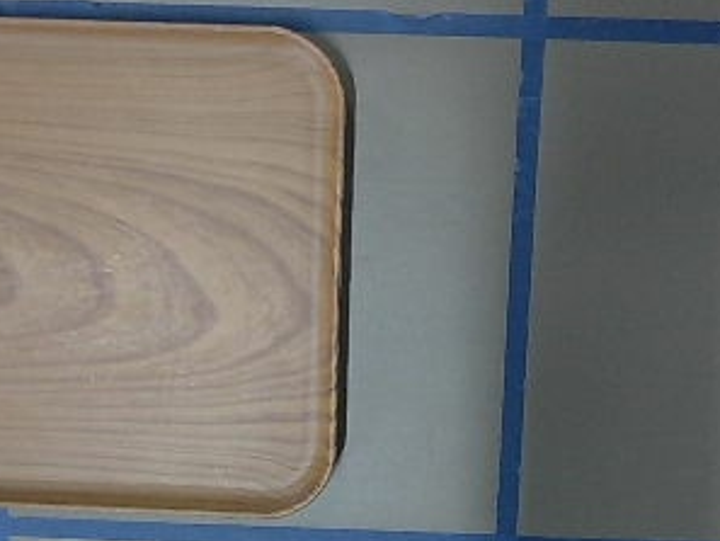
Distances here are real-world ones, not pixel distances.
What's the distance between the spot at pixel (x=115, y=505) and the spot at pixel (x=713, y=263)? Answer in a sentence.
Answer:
The segment joining the spot at pixel (x=115, y=505) and the spot at pixel (x=713, y=263) has a length of 29.9 centimetres.
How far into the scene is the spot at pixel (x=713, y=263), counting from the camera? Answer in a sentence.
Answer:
Looking through the camera, the spot at pixel (x=713, y=263) is about 50.2 centimetres away.
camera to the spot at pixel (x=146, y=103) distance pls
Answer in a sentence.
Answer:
The photo places the spot at pixel (x=146, y=103) at a depth of 50.2 centimetres.
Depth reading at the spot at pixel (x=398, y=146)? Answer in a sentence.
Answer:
The spot at pixel (x=398, y=146) has a depth from the camera of 50.0 centimetres.
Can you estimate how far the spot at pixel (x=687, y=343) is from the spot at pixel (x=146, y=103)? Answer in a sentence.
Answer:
A straight line from the spot at pixel (x=146, y=103) to the spot at pixel (x=687, y=343) would be 26.6 centimetres long.
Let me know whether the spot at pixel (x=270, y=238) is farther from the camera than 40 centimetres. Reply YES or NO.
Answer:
YES
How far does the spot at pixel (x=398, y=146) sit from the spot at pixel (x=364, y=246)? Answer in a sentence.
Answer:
The distance of the spot at pixel (x=364, y=246) from the spot at pixel (x=398, y=146) is about 4.7 centimetres.
